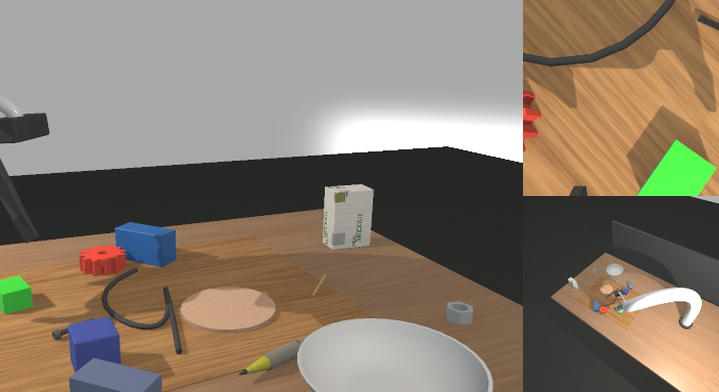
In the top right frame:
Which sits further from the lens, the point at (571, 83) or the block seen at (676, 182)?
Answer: the point at (571, 83)
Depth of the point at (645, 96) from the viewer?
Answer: around 18.2 centimetres
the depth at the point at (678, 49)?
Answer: around 18.3 centimetres
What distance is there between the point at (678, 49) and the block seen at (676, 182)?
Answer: around 9.1 centimetres
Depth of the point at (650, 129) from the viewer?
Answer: around 17.8 centimetres
